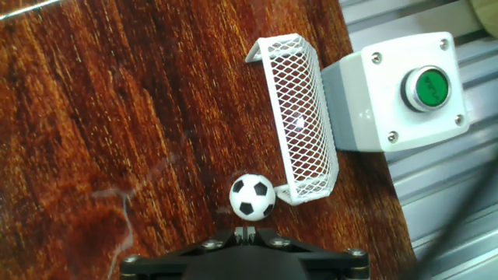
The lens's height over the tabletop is 28 cm.
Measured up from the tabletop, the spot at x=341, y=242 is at 0 cm.
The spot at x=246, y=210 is 3 cm above the tabletop.
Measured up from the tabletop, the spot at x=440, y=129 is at 8 cm.
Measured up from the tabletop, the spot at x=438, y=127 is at 8 cm.
